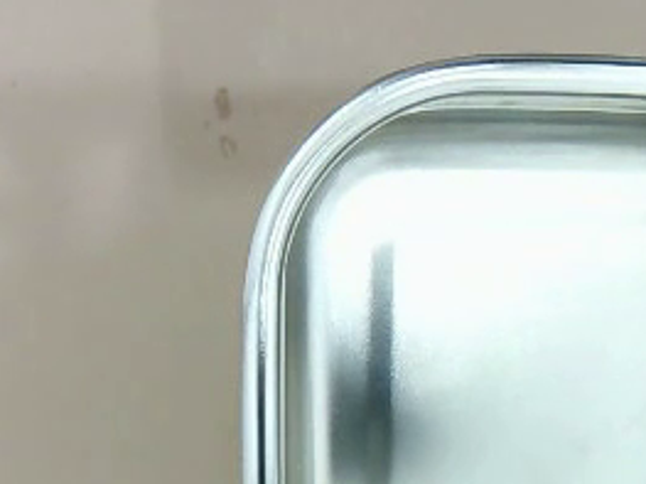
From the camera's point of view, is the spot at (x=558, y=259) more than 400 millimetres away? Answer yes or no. No
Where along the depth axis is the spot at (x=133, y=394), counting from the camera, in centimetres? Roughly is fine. Roughly 30 centimetres.
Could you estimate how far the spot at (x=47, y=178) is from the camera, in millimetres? Around 294 millimetres.
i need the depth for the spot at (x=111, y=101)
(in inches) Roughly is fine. Somewhere near 12 inches.
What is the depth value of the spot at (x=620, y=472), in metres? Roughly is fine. Depth: 0.24 metres.
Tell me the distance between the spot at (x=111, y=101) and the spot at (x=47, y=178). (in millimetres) Around 34 millimetres.
